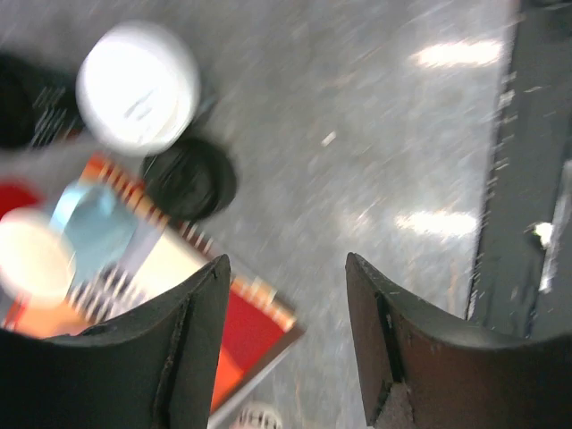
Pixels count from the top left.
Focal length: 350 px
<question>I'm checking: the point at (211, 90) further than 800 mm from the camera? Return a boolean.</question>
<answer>False</answer>
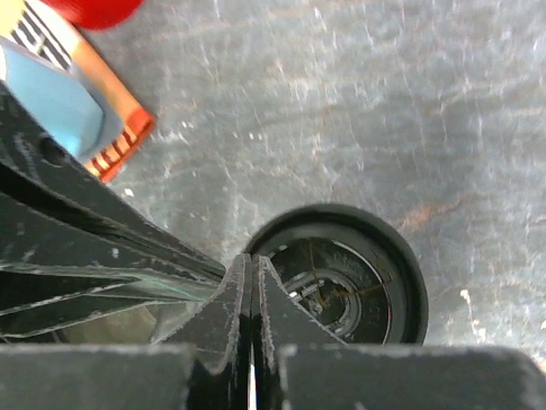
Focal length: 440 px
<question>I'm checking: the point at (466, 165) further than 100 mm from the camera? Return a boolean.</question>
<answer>True</answer>
